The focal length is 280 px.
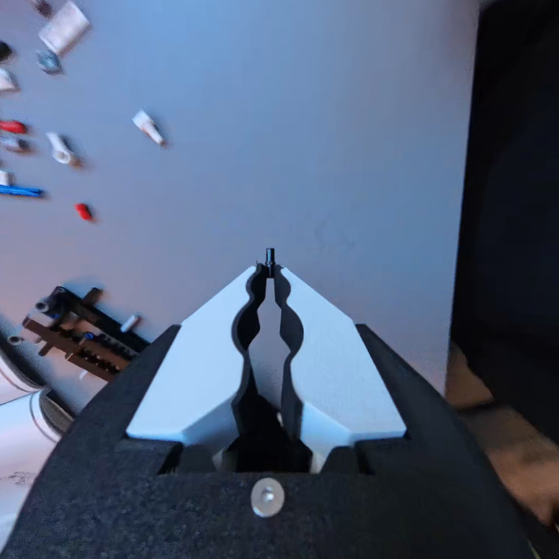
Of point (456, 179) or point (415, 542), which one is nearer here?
point (415, 542)

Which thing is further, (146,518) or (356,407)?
(356,407)

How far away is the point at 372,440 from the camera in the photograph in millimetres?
61

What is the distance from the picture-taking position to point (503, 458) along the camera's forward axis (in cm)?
138.2

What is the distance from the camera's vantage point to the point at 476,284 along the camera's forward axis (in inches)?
10.38

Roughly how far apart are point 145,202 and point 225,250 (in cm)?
5.9

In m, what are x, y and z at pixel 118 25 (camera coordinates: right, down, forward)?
(-0.084, -0.131, 0.156)

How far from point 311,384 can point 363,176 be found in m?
0.163

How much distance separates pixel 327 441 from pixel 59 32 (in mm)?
225

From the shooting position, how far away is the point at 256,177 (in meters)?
0.189

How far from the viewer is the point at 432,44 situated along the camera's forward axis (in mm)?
177

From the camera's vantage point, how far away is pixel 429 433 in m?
0.062

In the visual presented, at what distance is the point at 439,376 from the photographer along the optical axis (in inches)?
10.63

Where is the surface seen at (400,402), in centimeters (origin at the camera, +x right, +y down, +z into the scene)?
(3.0, 3.1, 7.0)

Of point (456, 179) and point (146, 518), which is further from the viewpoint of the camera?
point (456, 179)

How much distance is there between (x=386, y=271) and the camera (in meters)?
0.223

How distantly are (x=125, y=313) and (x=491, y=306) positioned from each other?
307 millimetres
